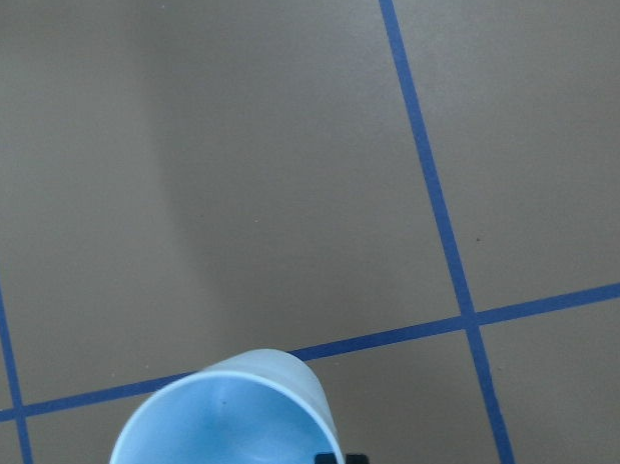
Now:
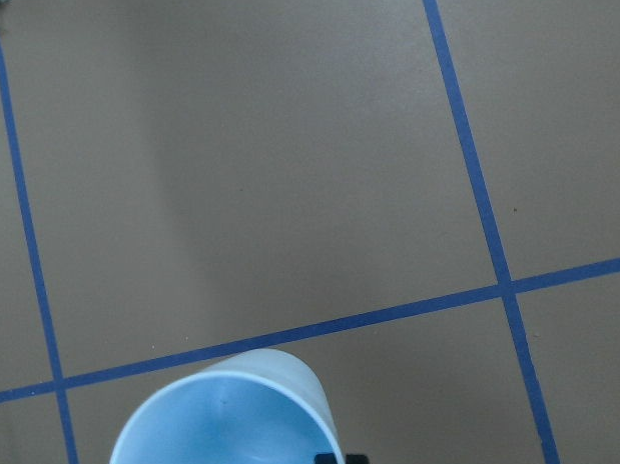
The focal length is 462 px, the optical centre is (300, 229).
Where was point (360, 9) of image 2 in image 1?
[323, 32]
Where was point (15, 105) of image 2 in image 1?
out of view
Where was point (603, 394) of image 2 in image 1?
[567, 430]
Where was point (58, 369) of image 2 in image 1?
[18, 396]
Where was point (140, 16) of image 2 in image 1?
[103, 37]
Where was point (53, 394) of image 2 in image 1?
[13, 422]
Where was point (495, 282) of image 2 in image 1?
[458, 313]
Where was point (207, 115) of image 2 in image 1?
[169, 139]
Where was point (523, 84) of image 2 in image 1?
[486, 111]
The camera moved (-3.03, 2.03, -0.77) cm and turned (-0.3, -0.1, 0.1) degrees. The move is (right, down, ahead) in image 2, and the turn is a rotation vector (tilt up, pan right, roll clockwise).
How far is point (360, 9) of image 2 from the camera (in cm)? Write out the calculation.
Same point in image 1: (323, 32)
Lens distortion: small
Without the rotation = (323, 32) rotated by (0.3, 0.1, -0.1) degrees = (324, 29)
Disparity in x = 324 − 360 = -36 px
Pixels from centre = 324 − 300 = 24 px
Depth = (focal length × move right − pixels from centre × move ahead) ÷ disparity = (462 × (-3.03) − 24 × (-0.77)) ÷ (-36) = (-1399.86 − (-18.48)) ÷ (-36) = -1381.38 ÷ (-36) = 38.4 cm
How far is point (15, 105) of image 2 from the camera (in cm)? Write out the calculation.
Same point in image 1: out of view, so can't triangulate
Estimated depth ≈ 44.2 cm
